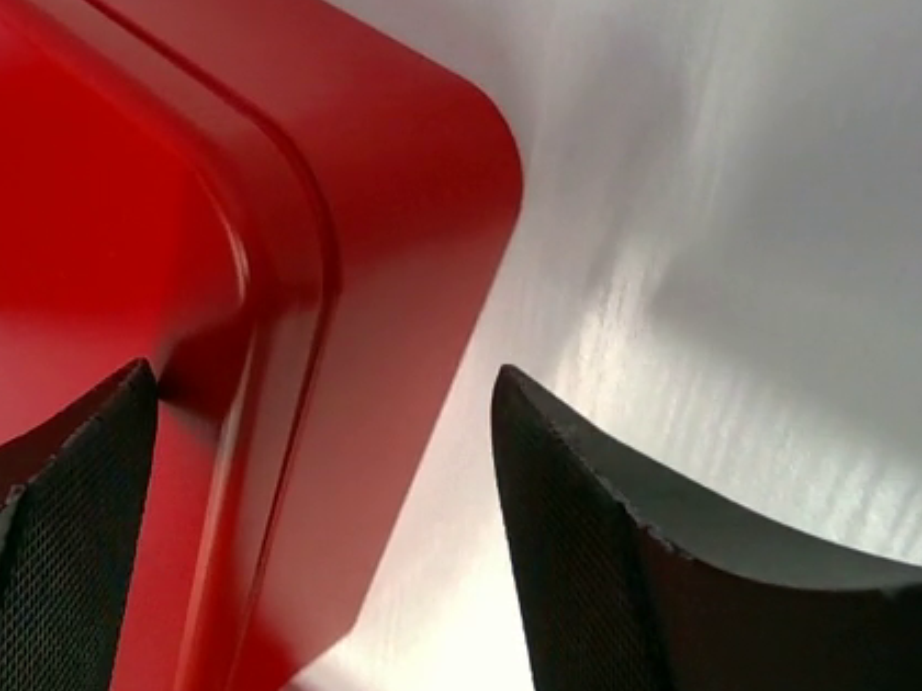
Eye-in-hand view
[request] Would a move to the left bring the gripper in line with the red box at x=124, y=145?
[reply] yes
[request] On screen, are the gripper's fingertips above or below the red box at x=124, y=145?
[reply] below
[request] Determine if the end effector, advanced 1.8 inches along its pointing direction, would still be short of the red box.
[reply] no
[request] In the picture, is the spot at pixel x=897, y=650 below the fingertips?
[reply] yes
